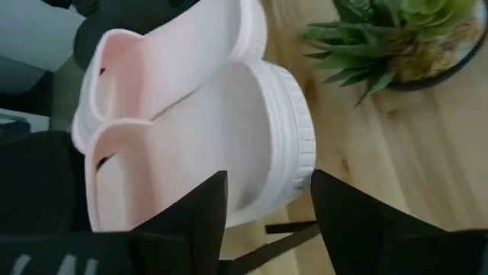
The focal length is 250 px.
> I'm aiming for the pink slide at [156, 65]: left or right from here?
Left
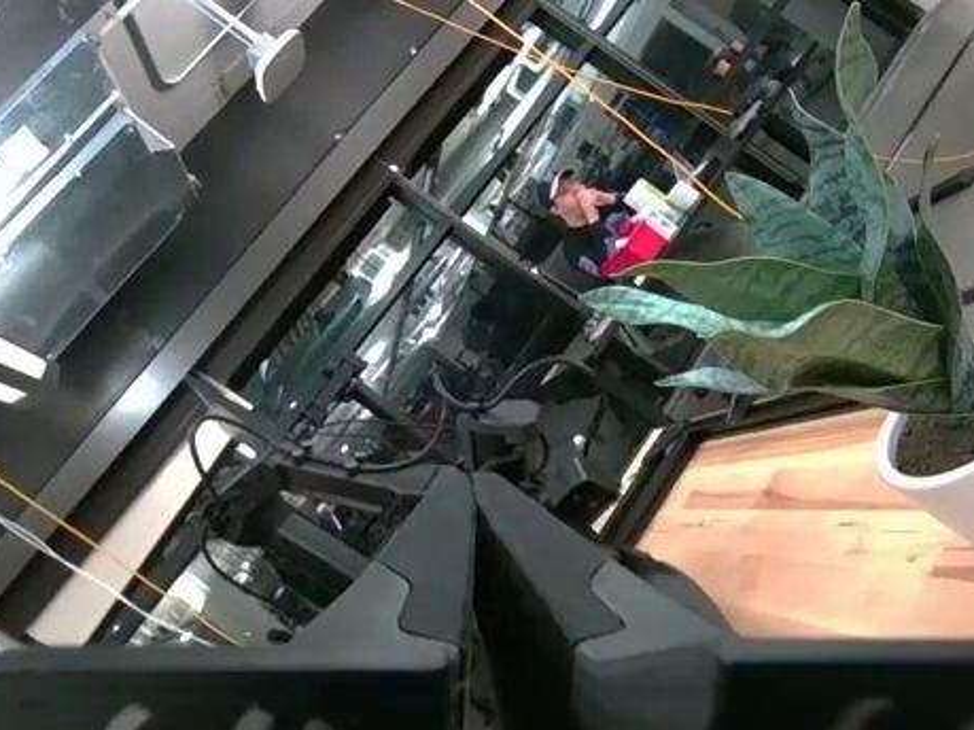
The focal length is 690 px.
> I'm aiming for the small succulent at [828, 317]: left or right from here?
Right
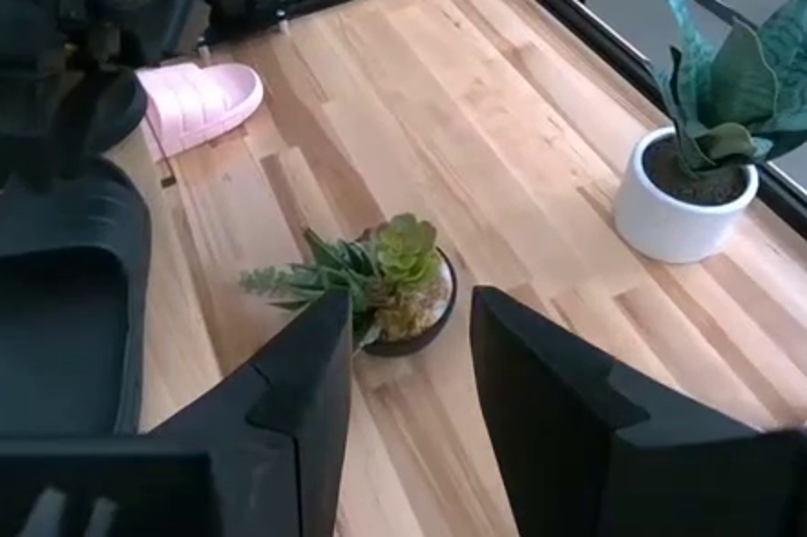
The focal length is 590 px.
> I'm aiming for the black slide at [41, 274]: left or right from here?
Left
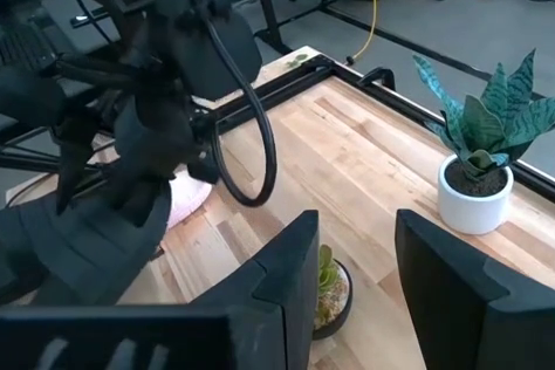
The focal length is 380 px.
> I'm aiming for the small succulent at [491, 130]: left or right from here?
Right
